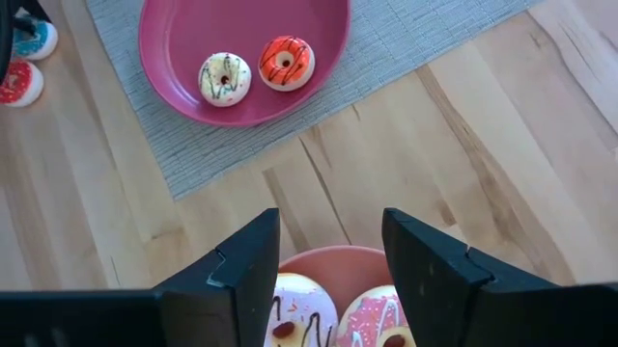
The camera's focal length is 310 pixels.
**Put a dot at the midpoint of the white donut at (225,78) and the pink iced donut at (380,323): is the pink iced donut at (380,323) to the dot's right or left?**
Right

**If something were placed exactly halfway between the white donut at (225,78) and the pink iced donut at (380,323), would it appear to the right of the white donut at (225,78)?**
Yes

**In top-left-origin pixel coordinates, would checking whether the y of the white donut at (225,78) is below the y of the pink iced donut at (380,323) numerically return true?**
Yes

